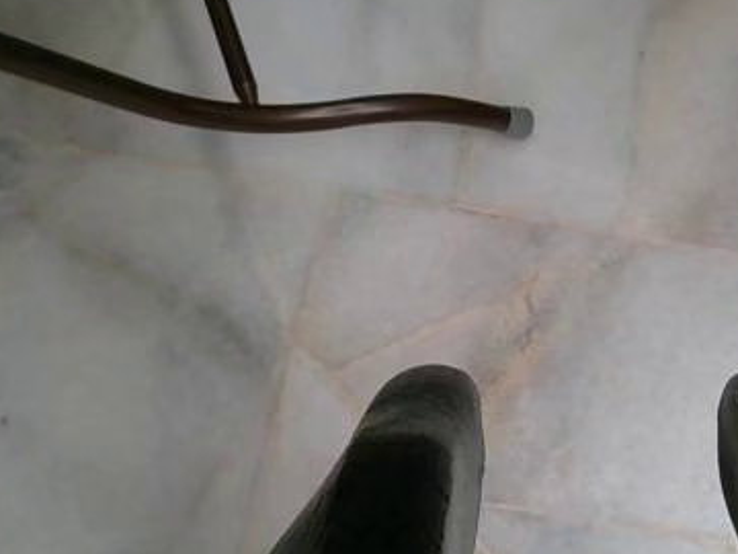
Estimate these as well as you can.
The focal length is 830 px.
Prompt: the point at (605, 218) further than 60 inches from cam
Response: no

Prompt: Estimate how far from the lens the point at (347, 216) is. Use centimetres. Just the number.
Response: 74.5

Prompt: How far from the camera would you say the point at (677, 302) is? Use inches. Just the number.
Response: 25.8

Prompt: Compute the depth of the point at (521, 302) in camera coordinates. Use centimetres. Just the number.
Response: 68.6

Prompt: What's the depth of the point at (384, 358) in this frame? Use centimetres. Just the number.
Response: 70.0

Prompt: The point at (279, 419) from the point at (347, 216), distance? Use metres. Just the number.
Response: 0.185

